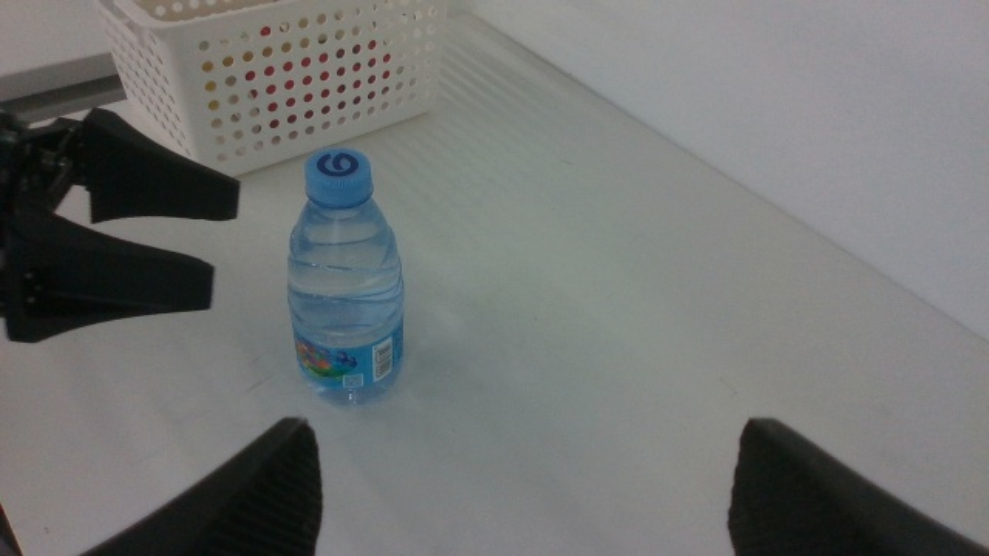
Prompt: How far in front of the tool tip does the bottle at (348, 294) sit along the gripper's axis, ignoring sideways offset? Roughly is fine.
Response: Roughly 239mm.

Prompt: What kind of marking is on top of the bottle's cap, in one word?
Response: Swirl

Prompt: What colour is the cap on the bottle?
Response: Light blue

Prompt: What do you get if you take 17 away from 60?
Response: Forty-three

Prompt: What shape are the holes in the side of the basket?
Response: Small and round

Prompt: hmm, the bottle at (348, 294)... left of my hand or right?
Response: Left.

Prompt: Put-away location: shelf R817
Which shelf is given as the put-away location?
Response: The put-away location is shelf R817.

